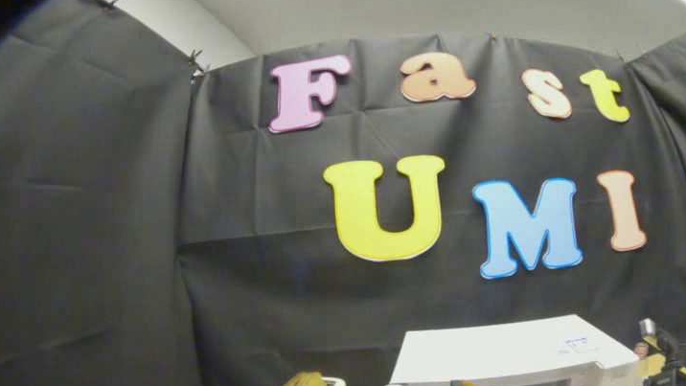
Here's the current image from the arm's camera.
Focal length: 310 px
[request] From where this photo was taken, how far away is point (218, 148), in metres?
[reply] 1.009 m
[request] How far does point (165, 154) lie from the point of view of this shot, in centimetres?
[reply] 90.3 cm
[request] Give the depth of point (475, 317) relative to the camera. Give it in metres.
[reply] 0.730 m
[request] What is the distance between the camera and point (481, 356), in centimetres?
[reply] 42.7 cm
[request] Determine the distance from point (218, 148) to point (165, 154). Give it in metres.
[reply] 0.193 m
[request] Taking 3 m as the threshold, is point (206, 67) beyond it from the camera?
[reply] No
